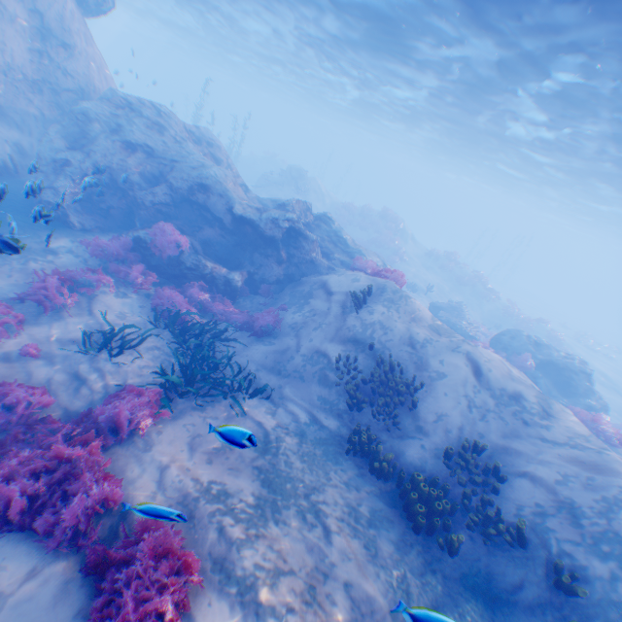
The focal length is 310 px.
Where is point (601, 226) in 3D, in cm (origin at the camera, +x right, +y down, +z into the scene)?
(3985, -1155, 4272)

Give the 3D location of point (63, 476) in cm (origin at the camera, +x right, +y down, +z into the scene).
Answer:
(-393, 263, 494)

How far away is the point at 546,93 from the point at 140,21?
173ft

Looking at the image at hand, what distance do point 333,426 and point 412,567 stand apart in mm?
3570

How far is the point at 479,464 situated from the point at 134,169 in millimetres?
15694

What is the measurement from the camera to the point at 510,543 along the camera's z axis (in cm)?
588

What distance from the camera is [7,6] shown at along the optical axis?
40.7ft

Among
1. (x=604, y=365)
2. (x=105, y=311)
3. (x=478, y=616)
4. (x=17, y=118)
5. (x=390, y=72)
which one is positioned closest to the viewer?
(x=478, y=616)

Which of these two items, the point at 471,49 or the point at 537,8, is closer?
the point at 537,8

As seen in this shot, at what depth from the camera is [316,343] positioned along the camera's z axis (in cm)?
1072

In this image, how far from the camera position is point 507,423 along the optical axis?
8.16m

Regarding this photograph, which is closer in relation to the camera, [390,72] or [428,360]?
[428,360]

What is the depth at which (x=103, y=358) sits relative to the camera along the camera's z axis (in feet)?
26.4

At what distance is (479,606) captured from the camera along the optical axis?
527 centimetres

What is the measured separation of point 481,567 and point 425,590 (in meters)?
1.36

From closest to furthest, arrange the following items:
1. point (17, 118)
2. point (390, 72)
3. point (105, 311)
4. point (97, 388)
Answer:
point (97, 388) < point (105, 311) < point (17, 118) < point (390, 72)

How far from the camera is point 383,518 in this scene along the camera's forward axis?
250 inches

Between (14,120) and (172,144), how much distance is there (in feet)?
20.9

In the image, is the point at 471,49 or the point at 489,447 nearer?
the point at 489,447

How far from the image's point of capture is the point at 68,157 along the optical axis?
39.2ft

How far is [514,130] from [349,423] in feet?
76.8

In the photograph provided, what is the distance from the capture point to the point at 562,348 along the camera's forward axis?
25734 mm

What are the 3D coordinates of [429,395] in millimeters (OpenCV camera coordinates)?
(3393, 2416, 8938)
